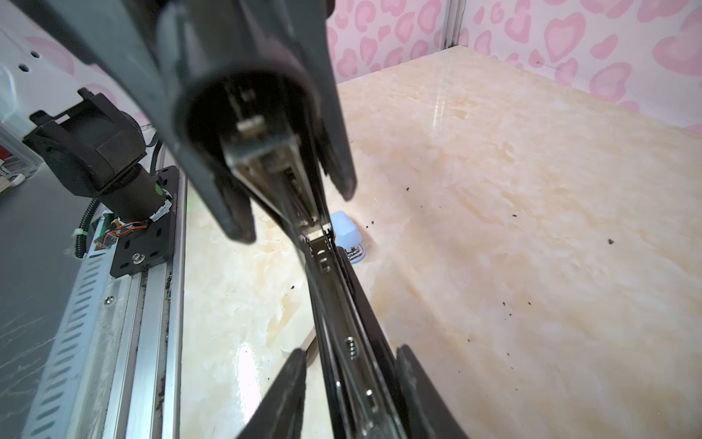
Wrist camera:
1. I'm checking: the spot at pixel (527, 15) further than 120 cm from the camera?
no
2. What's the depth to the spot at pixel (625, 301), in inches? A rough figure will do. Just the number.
9
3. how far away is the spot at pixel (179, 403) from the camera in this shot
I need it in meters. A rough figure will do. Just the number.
0.22
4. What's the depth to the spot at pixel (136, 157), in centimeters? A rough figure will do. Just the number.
30
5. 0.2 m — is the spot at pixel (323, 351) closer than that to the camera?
yes
